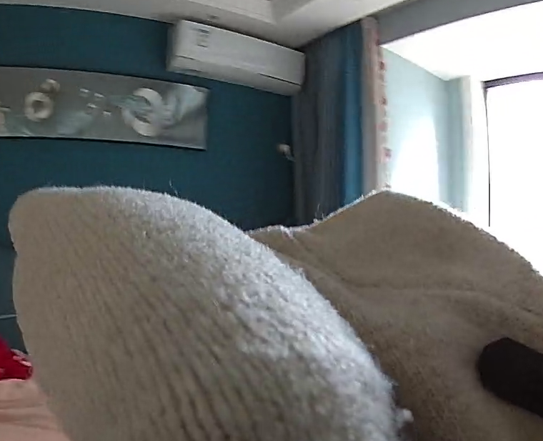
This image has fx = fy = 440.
Distance, the spot at pixel (509, 98) to the spot at pixel (528, 329) in m? A rough figure will do.
Answer: Close to 2.8 meters.
What distance is the spot at pixel (528, 329) from the camera at in m? A rough figure will do.
Answer: I'd say 0.1 meters.
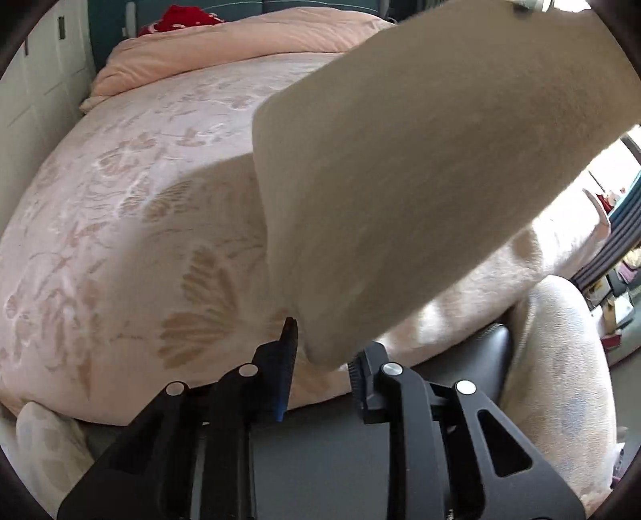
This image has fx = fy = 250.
Distance, the spot at pixel (228, 383) to the spot at pixel (208, 185) in m? A rough figure will do.
Answer: Close to 0.2 meters.
What distance is the spot at pixel (319, 58) from the camera at in m? A rough figure will do.
Answer: I'd say 0.7 meters.
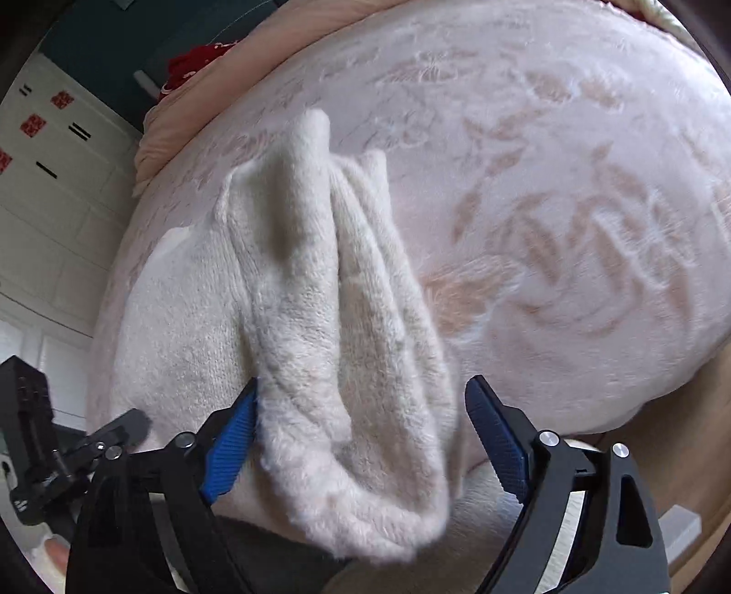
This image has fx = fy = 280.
What distance is the spot at pixel (571, 353) from the camera at in m? A rough figure will do.
Answer: I'd say 0.1 meters.
